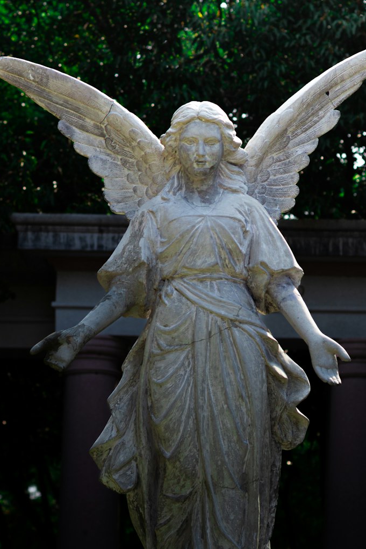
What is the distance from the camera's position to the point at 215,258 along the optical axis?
6.02 metres

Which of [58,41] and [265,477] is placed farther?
[58,41]

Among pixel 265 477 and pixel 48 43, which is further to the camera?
pixel 48 43

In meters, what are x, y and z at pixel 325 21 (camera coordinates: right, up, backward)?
(1.60, 2.83, -12.81)

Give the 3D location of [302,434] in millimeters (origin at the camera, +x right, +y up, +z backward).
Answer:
(628, -841, -5990)

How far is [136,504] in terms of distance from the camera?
604 cm

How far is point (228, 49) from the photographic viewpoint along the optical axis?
13.2 meters

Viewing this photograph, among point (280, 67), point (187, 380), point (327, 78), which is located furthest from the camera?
point (280, 67)

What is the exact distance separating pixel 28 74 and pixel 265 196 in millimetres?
1585

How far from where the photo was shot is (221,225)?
239 inches

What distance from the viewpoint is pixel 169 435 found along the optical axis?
19.0 ft

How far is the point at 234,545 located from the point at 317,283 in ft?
25.1

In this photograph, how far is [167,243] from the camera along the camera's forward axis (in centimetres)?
612

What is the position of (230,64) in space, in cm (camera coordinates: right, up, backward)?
(55, 243, -1328)

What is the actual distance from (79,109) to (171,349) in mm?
1795

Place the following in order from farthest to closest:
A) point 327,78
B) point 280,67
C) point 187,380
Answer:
point 280,67
point 327,78
point 187,380

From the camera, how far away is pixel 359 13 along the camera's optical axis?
13.2m

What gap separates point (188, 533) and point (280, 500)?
14175mm

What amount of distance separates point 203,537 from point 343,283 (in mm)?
7682

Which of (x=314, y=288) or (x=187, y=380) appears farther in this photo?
(x=314, y=288)

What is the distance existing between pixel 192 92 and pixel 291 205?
251 inches

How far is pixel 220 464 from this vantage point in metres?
5.70

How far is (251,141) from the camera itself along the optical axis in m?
6.77
